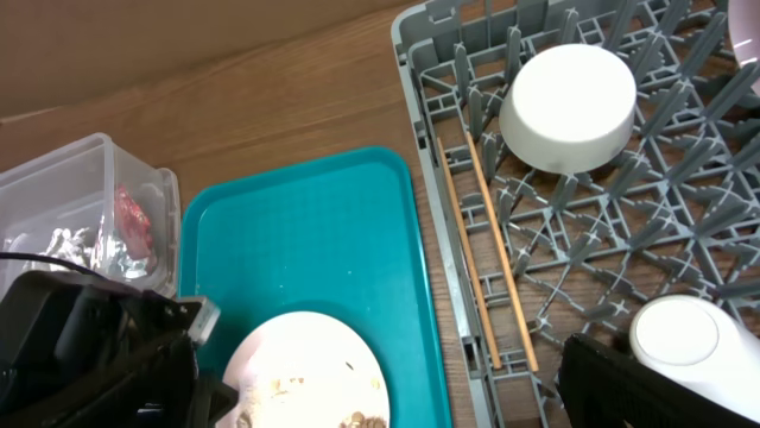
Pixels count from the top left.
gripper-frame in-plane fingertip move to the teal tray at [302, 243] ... left: 9 centimeters, then down: 15 centimeters
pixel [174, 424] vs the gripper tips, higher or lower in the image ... lower
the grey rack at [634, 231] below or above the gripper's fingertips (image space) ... above
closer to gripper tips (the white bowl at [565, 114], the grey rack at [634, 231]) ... the white bowl
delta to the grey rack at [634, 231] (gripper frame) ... right: 24 centimeters, then down: 9 centimeters, then forward: 25 centimeters
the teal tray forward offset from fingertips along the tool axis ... 33 centimeters
